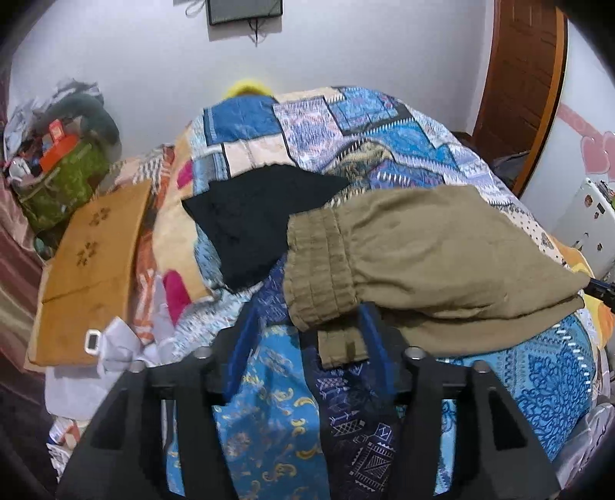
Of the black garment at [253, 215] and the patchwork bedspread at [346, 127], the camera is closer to the black garment.
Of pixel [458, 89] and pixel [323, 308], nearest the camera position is pixel [323, 308].
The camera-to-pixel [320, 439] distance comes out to 11 centimeters.
